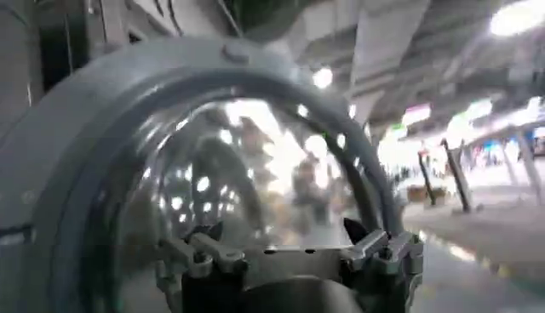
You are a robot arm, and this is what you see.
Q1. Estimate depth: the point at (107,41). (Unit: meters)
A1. It's 0.454 m away.

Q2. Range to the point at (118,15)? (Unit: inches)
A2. Somewhere near 19.2 in.

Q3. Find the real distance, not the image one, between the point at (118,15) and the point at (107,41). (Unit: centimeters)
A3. Around 6.8 cm.

